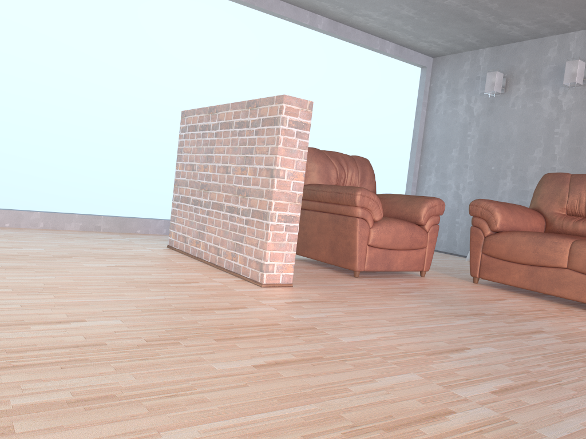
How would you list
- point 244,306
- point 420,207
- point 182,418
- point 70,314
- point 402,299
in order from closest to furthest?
point 182,418 < point 70,314 < point 244,306 < point 402,299 < point 420,207

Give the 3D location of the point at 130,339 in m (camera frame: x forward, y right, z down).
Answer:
(1.67, -0.53, 0.39)

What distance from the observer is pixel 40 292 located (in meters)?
2.13

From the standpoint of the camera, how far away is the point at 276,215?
2.79 metres

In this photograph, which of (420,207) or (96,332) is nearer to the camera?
(96,332)

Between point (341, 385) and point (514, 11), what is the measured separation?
4566 mm

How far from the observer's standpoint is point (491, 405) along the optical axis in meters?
1.45

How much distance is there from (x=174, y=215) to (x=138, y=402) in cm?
274

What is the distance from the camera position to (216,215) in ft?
10.8

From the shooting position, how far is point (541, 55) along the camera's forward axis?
5389 mm

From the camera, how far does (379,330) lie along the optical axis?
2157mm

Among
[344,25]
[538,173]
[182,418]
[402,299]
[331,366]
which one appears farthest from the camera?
[344,25]

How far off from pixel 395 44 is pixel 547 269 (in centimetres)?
372

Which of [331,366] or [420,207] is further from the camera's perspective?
[420,207]

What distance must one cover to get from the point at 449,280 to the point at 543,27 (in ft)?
9.82

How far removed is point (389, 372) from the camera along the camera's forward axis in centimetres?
164

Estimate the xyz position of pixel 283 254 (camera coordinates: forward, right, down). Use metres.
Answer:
(2.85, -0.05, 0.20)

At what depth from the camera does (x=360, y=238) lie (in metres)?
3.46

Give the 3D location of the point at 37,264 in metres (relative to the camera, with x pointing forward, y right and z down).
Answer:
(2.71, -1.36, 0.24)

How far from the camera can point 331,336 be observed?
1978 millimetres

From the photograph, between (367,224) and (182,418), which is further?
(367,224)

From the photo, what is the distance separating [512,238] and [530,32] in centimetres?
279

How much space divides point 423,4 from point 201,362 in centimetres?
445
